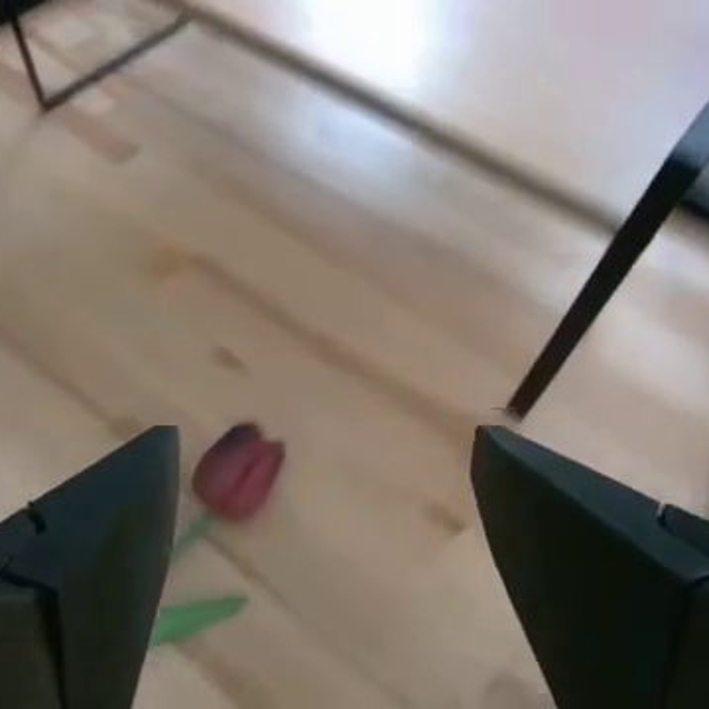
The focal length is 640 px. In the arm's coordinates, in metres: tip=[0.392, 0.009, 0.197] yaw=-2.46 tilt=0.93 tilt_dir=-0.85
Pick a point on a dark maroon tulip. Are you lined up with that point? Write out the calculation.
Dark maroon tulip: pixel (239, 465)
Spot straight below the gripper: (331, 642)
Offset right in the image ≈ -0.040 m
Offset up in the image ≈ 0.070 m
Image right, in the arm's axes = (cos(yaw), sin(yaw)) = (cos(-2.46), sin(-2.46)) = (-0.777, -0.630)
Image up, in the arm's axes = (-sin(yaw), cos(yaw)) = (0.630, -0.777)
Move = offset right × image right + offset up × image up = -0.040 × (-0.777, -0.630) + 0.070 × (0.630, -0.777) = (0.075, -0.029) m
Target = tip + move = (0.392, 0.009) + (0.075, -0.029) = (0.467, -0.020) m
Distance to move = √(0.075² + (-0.029)²) = 0.080 m
Lined up (within 0.02 m)? 0.080 ≥ 0.02, so no
